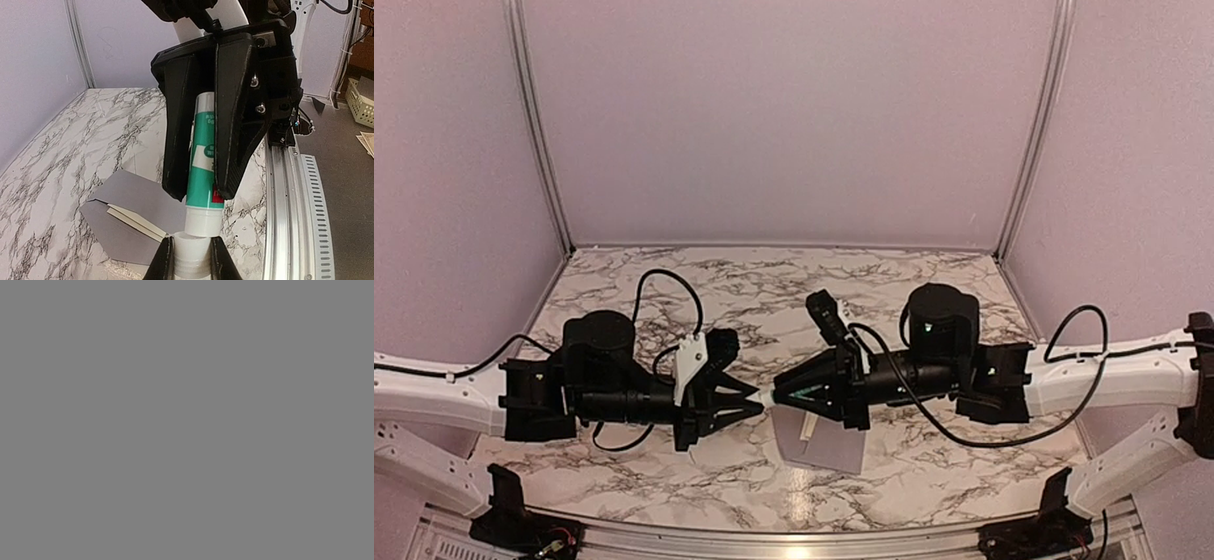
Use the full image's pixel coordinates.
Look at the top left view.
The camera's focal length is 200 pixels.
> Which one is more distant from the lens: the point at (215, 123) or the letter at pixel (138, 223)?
The letter at pixel (138, 223), it's more distant.
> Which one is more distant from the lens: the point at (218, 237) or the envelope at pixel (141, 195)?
The envelope at pixel (141, 195), it's more distant.
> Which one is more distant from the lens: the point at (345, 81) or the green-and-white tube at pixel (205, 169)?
The point at (345, 81), it's more distant.
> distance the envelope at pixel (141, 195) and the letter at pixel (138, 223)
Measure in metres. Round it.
Around 0.06m.
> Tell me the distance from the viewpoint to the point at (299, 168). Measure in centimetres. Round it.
Estimated at 38cm.
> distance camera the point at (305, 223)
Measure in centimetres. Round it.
Close to 29cm.
